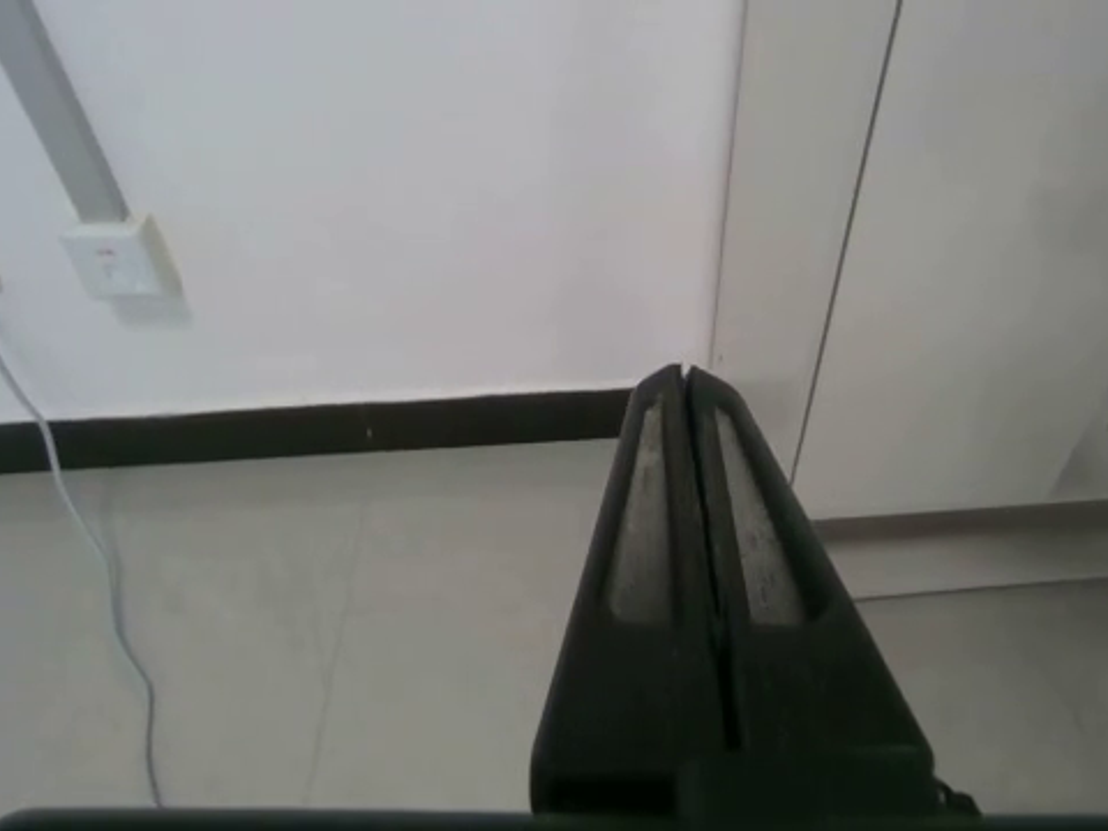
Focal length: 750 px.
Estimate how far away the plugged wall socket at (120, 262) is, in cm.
71.9
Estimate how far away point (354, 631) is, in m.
0.745
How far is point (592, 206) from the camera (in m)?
0.751
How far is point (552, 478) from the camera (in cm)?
87.8
